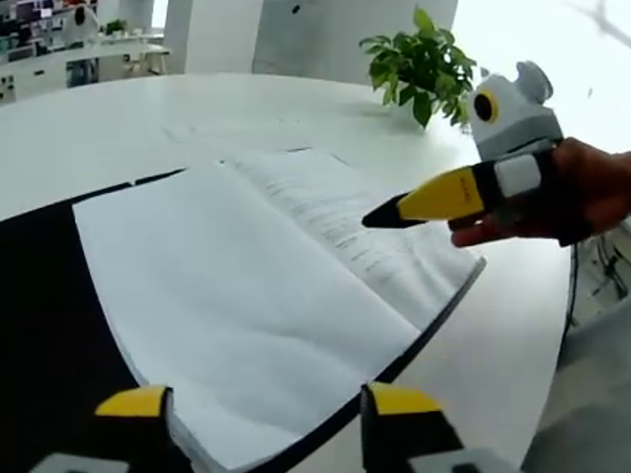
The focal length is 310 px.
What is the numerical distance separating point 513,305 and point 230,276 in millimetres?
311

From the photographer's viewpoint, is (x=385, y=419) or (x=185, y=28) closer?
(x=385, y=419)

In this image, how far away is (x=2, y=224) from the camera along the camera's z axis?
0.640 feet

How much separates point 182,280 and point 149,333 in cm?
5.2

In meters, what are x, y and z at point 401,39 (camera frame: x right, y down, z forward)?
(0.280, -0.585, 0.771)

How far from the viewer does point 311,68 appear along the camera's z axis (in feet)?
9.585

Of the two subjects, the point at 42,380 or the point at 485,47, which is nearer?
the point at 42,380

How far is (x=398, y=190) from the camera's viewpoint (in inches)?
17.75

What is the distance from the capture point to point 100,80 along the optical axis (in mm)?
3319

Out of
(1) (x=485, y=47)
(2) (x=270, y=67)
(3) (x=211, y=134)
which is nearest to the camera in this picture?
(3) (x=211, y=134)

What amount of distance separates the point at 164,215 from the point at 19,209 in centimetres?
17.9

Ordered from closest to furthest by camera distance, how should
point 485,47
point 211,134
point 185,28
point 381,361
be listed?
1. point 381,361
2. point 211,134
3. point 485,47
4. point 185,28

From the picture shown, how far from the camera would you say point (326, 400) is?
16.9 cm

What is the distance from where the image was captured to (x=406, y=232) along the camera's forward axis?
33.7 cm

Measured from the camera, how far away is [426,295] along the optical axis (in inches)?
10.29

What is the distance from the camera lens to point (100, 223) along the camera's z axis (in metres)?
0.239

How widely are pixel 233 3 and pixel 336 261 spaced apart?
2.956m

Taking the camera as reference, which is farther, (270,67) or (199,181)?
(270,67)

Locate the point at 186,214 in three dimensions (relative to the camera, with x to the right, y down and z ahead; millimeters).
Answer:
(-121, -22, 276)

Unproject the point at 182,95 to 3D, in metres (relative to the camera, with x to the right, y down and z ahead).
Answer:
(-0.312, -0.350, 0.650)

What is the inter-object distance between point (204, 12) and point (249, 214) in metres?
2.746

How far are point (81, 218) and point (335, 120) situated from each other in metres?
0.595

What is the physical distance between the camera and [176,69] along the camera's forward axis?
2.371 m
